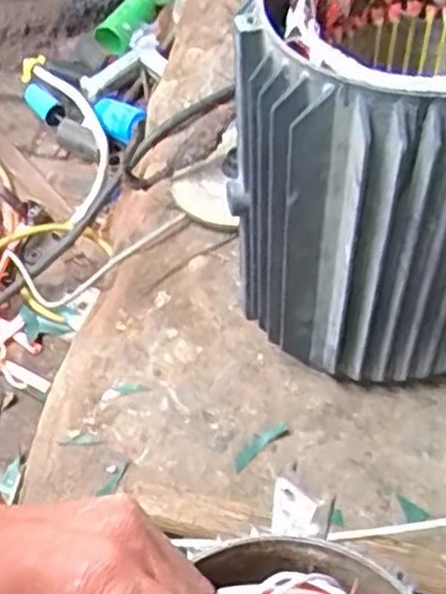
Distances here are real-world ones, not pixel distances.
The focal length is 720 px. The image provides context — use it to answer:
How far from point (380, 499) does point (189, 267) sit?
0.304 metres

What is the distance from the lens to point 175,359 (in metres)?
0.655

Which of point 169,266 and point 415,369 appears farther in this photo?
point 169,266

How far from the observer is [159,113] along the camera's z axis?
0.954m

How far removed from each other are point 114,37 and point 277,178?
886 mm

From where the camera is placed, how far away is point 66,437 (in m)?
0.610

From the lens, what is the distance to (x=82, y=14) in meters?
1.326

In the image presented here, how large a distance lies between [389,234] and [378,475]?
0.198 meters

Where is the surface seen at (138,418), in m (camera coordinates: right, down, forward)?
(-0.073, 0.104, 0.605)

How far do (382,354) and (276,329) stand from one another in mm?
95

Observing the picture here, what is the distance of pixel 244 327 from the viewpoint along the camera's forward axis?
671mm

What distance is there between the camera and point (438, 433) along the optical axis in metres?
0.588

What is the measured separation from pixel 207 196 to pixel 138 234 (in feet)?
0.282

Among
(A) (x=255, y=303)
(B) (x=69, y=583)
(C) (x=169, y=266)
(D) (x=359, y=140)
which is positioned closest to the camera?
(B) (x=69, y=583)

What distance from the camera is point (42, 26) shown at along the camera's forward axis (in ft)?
4.312

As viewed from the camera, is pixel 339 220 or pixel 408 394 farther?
pixel 408 394

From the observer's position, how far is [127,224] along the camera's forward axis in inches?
33.37

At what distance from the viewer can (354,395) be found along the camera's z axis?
0.619 metres

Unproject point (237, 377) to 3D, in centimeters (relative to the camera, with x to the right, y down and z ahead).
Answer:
(1.3, 7.3, 63.7)

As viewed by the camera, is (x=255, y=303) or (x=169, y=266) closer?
(x=255, y=303)

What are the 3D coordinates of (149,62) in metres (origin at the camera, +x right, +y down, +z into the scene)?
(-0.122, -0.368, 1.241)

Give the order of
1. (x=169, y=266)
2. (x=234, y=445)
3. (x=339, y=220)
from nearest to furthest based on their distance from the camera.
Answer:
(x=339, y=220) → (x=234, y=445) → (x=169, y=266)

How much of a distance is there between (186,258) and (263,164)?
248mm
